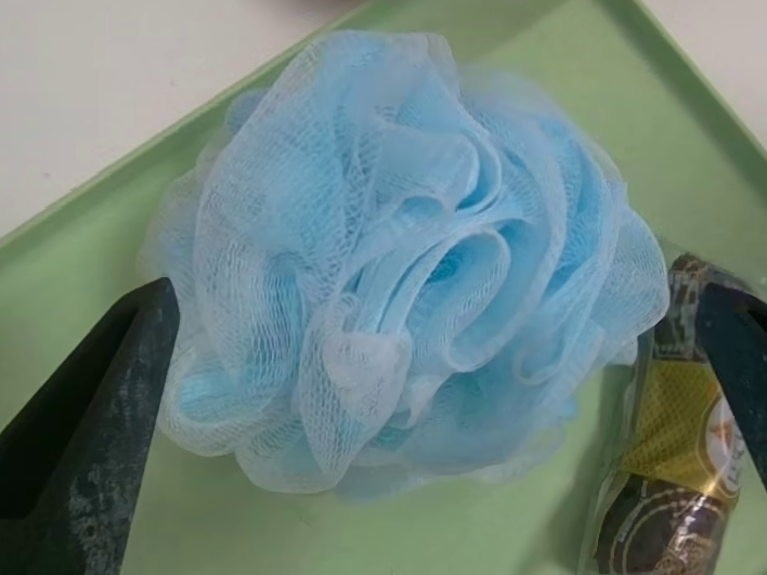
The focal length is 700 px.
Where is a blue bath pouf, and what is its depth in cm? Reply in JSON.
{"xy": [399, 255], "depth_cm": 14.5}
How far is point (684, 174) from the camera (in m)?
0.27
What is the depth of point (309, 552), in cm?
24.4
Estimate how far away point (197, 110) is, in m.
0.26
